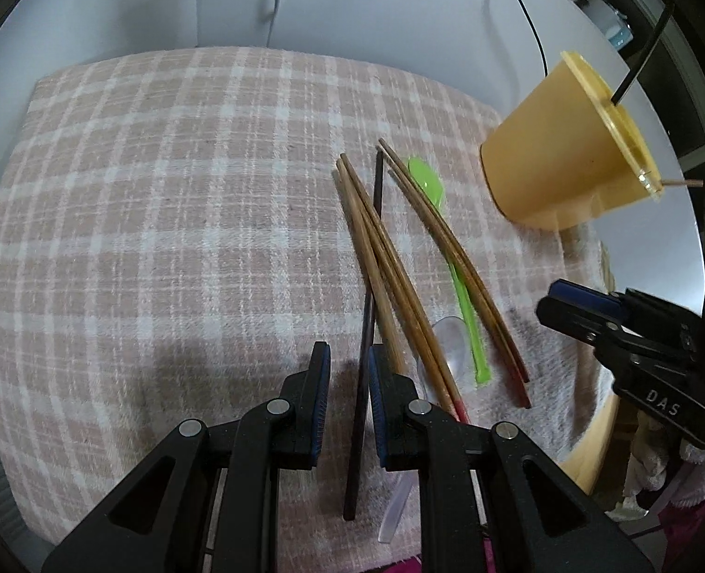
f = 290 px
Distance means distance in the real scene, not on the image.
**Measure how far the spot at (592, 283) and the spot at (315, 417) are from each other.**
35.2 centimetres

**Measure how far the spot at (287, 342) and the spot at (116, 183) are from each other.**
14.6 centimetres

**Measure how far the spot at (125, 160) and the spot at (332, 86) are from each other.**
16.1 centimetres

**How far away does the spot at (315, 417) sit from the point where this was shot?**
7.7 centimetres

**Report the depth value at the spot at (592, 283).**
25.6 centimetres

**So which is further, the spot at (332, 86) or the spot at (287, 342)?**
the spot at (332, 86)

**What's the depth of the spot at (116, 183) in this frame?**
12.3 centimetres

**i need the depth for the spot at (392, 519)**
14.1 centimetres

